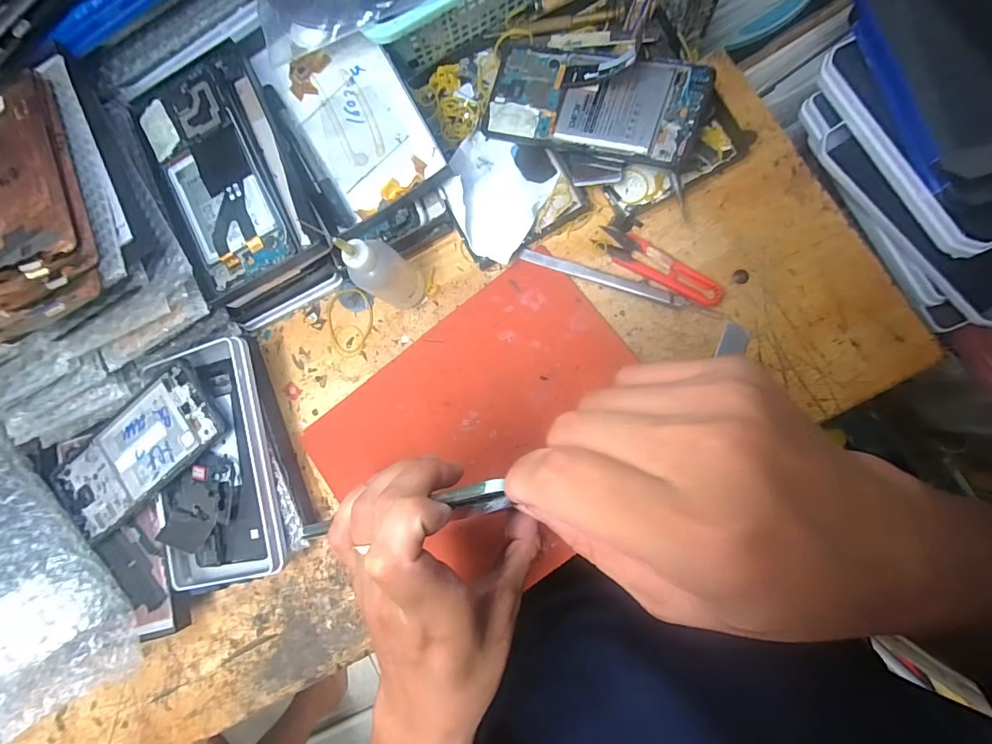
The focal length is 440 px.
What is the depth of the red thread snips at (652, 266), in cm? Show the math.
Edge pixels: (600, 229), (723, 291)
Actual size: about 10.4 cm
Apparent size = sqrt((723 - 600)^2 + (291 - 229)^2) = 138 px
Depth = focal length * actual size / apparent size = 440 * 10.4 / 138 = 33.2 cm
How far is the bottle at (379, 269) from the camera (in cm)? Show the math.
Edge pixels: (335, 238), (416, 306)
Actual size: about 7.6 cm
Apparent size = sqrt((416 - 335)^2 + (306 - 238)^2) = 106 px
Depth = focal length * actual size / apparent size = 440 * 7.6 / 106 = 31.5 cm
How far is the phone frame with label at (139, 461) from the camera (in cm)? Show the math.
Edge pixels: (70, 514), (206, 392)
Actual size: about 14.7 cm
Apparent size = sqrt((206 - 70)^2 + (514 - 392)^2) = 183 px
Depth = focal length * actual size / apparent size = 440 * 14.7 / 183 = 35.3 cm
